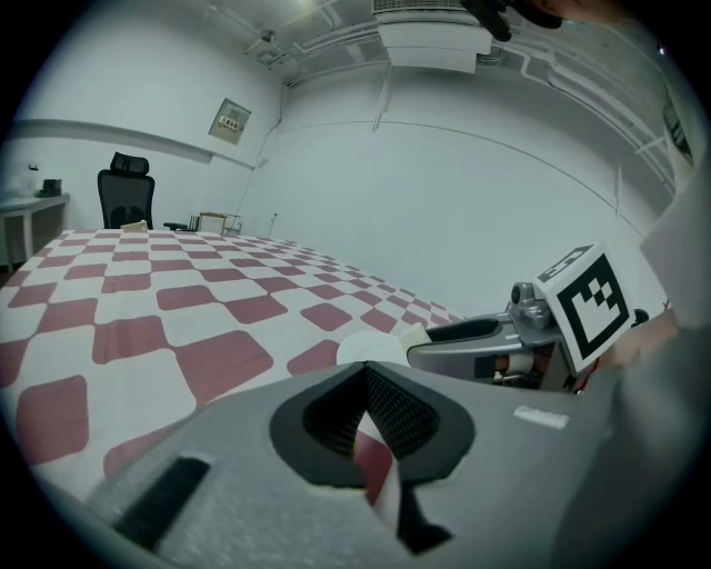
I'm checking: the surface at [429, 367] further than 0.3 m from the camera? No
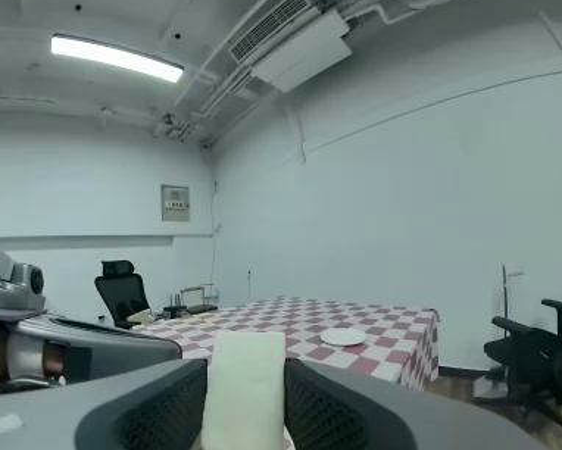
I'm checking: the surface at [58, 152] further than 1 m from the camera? Yes
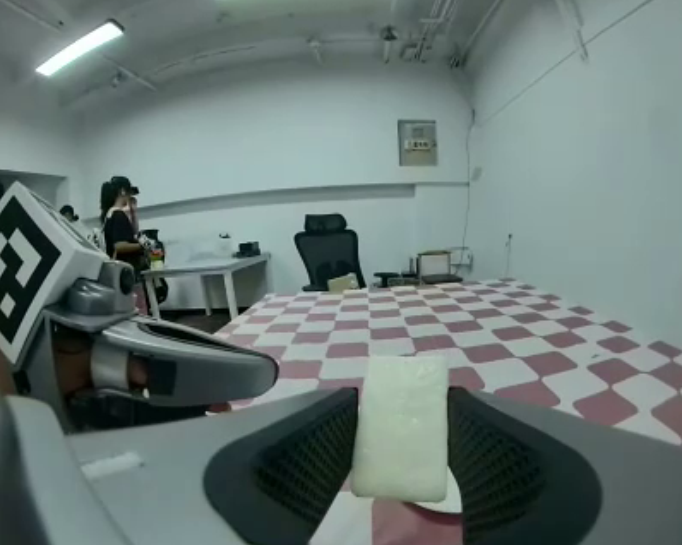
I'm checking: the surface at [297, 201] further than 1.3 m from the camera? Yes
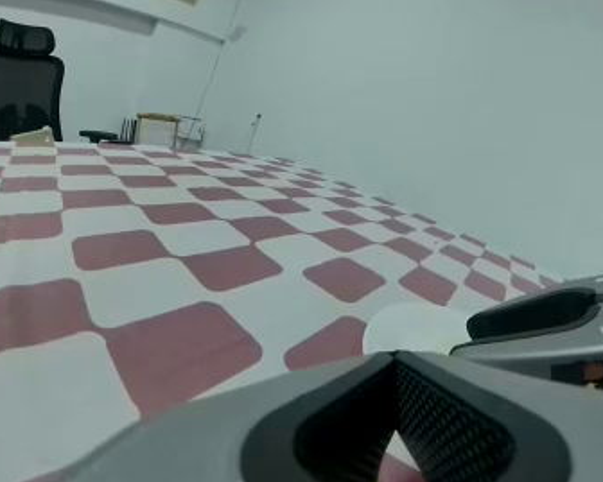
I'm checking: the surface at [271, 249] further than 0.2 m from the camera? Yes
